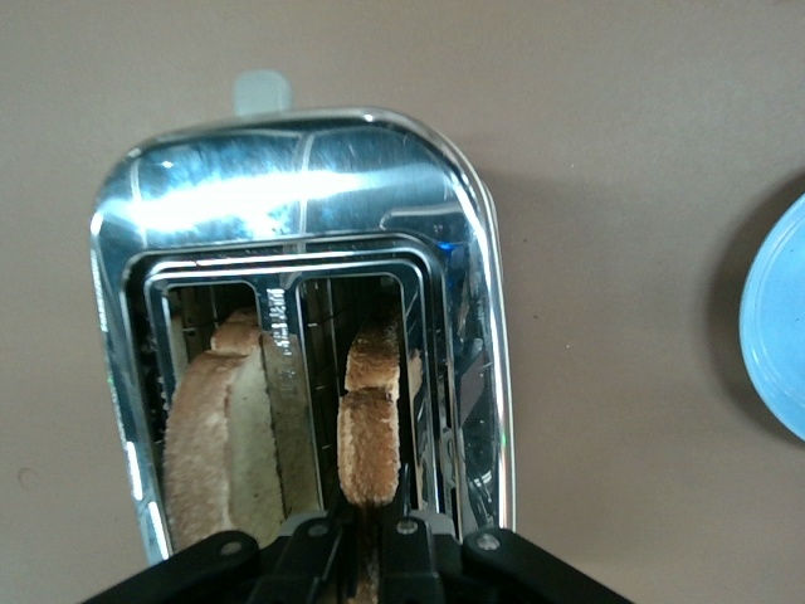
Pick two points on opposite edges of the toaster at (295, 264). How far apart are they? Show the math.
True span ≈ 13.7 cm
Opposite edges: (283, 112), (314, 488)
Span in the image = √((314 - 283)² + (488 - 112)²) = 377 px
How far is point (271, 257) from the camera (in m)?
0.165
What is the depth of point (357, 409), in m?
0.150
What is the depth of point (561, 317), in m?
0.333
